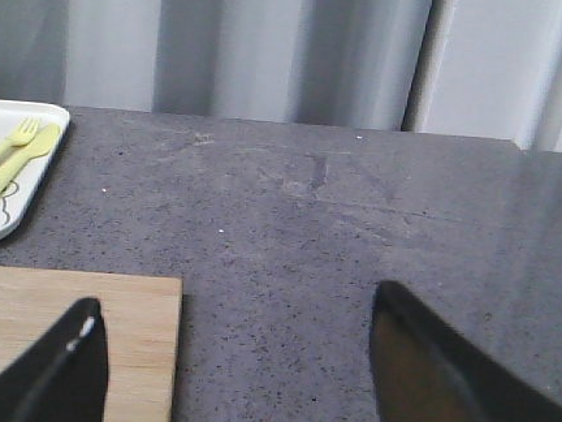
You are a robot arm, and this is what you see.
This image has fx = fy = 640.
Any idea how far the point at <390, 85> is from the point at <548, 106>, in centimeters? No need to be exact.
18 centimeters

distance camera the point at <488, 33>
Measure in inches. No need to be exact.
28 inches

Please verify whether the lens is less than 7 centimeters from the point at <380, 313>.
No

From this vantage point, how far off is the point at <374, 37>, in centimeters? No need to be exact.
73 centimeters

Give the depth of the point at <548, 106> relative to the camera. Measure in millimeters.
758 millimeters

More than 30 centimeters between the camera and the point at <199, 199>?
Yes

